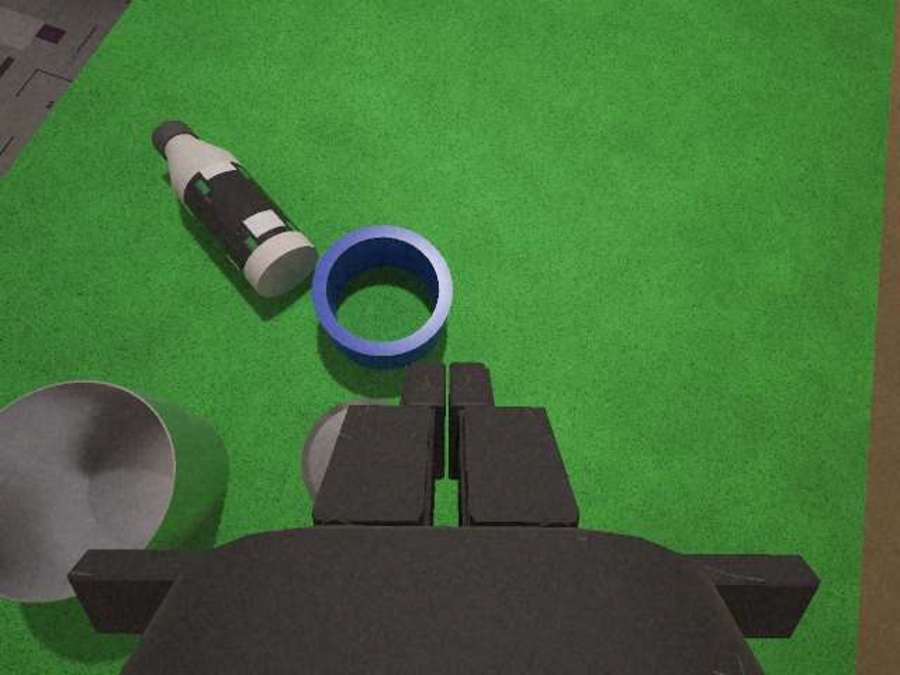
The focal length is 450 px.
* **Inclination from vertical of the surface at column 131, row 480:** 90°
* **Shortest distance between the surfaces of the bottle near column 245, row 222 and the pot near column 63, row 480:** 90 millimetres
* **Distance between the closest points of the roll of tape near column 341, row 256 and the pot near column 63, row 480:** 95 millimetres
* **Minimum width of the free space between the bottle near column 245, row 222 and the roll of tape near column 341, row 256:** 14 millimetres
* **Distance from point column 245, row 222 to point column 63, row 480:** 197 millimetres
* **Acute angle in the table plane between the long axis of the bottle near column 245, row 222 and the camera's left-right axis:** 48°
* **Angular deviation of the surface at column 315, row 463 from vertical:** 87°
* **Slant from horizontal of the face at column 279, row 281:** 90°
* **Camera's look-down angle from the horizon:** 74°
